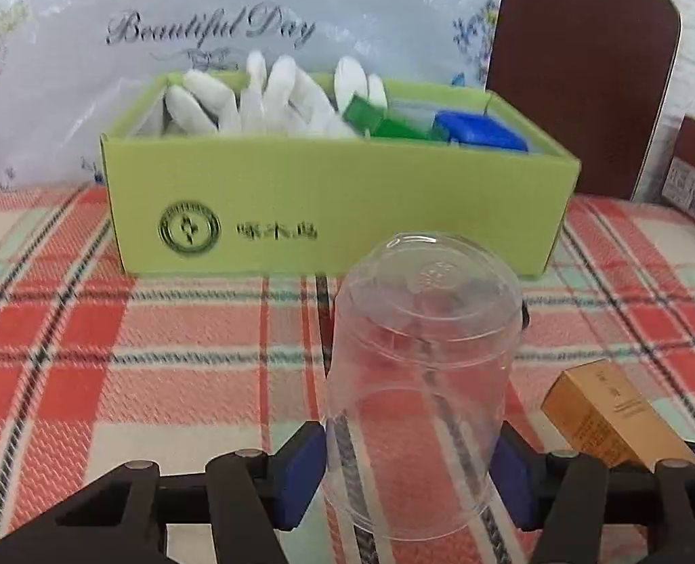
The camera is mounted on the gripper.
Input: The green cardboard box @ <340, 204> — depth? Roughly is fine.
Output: The camera is 28 cm from the green cardboard box @ <340, 204>.
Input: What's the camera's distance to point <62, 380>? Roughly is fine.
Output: Roughly 22 cm from the viewpoint.
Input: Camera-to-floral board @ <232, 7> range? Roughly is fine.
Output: About 35 cm from the camera.
